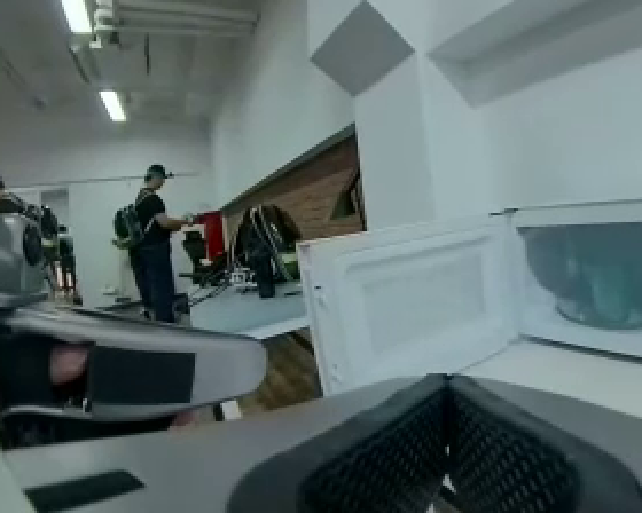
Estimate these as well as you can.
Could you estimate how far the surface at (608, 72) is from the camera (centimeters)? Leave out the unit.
49.5

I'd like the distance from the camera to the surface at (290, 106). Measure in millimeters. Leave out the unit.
2039

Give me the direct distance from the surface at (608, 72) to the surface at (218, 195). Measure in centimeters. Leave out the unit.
508.9

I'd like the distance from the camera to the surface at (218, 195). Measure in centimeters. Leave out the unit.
513.2

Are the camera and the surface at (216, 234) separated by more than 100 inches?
yes

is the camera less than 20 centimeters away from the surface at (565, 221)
no

